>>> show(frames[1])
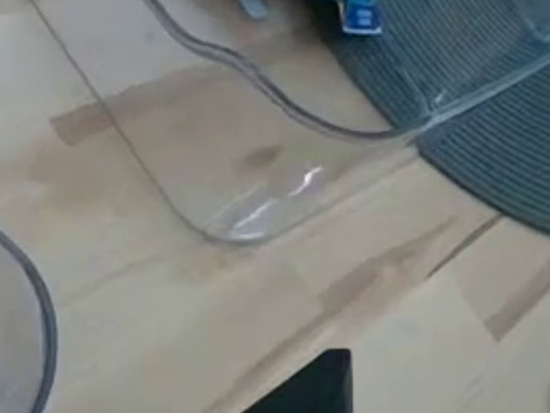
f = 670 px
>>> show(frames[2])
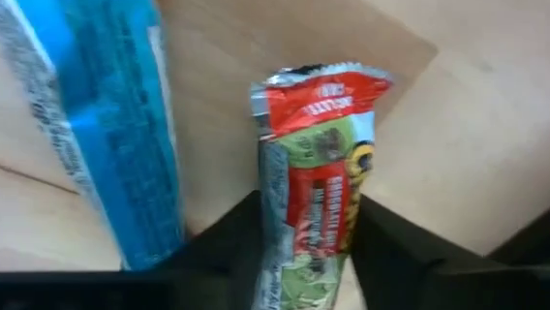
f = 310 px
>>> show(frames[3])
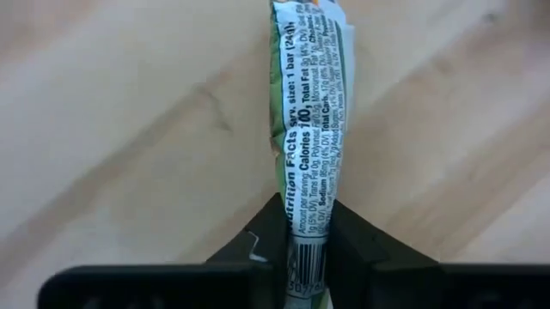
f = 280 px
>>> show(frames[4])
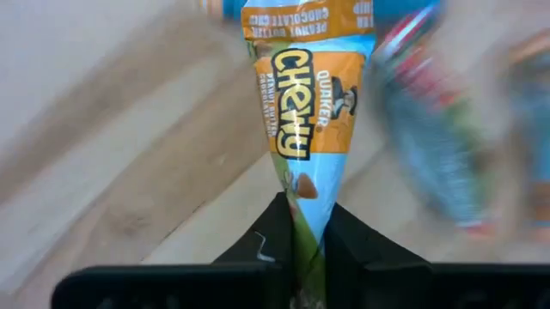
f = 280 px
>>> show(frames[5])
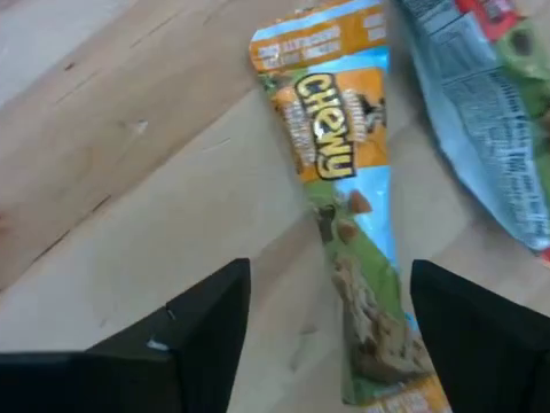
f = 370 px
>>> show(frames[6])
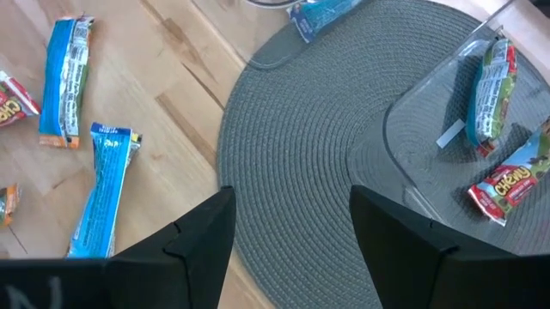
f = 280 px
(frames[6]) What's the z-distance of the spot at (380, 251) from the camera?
approx. 0.084 meters
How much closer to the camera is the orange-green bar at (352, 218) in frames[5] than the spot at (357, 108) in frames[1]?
0.215 meters
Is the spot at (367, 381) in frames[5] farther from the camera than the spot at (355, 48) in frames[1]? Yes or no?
no
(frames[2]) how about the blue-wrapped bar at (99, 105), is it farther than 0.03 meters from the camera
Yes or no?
yes
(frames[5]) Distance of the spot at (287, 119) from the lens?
approx. 0.116 meters
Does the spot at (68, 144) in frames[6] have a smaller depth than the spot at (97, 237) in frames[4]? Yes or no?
no
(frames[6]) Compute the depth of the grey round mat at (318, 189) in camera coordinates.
approx. 0.265 meters
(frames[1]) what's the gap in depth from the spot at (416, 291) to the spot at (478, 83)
approx. 0.072 meters
